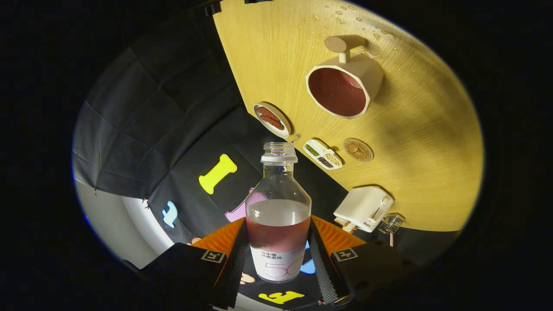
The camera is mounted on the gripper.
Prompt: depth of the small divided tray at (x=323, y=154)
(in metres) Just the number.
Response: 0.503

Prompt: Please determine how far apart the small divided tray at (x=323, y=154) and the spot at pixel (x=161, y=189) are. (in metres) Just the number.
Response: 1.331

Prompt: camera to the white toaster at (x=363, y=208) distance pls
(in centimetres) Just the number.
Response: 35.8

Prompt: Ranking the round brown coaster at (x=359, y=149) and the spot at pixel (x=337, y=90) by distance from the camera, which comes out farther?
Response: round brown coaster at (x=359, y=149)

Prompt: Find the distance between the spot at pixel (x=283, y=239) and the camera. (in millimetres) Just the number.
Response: 101

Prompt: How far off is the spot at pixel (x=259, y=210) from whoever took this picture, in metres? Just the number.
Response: 0.108

